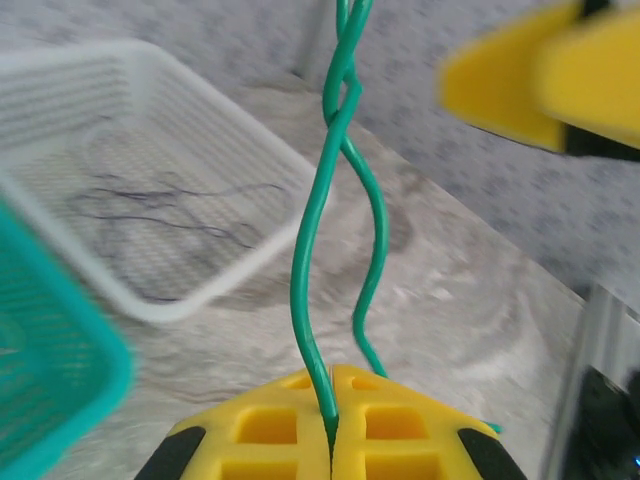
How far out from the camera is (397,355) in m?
0.466

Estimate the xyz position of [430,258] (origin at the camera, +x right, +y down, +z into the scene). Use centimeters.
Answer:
(16.1, 2.7, 59.7)

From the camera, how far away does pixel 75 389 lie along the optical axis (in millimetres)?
316

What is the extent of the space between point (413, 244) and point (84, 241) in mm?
435

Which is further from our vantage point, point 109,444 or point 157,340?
point 157,340

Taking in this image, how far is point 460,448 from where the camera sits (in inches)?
2.28

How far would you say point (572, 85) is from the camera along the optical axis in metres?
0.090

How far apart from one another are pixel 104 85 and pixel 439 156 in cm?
58.7

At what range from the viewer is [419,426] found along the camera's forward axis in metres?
0.067

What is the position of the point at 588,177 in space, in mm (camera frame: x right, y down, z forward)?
(438, -105, 645)

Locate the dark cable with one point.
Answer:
[170, 205]

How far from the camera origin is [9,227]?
11.48 inches

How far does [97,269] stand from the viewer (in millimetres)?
297

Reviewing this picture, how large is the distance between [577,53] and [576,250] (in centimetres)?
74.0

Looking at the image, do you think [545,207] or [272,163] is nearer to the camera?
[272,163]

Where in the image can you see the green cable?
(296,290)

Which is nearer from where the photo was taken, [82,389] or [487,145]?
[82,389]

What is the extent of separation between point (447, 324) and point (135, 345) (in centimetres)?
37.8

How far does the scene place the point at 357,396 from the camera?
0.242ft
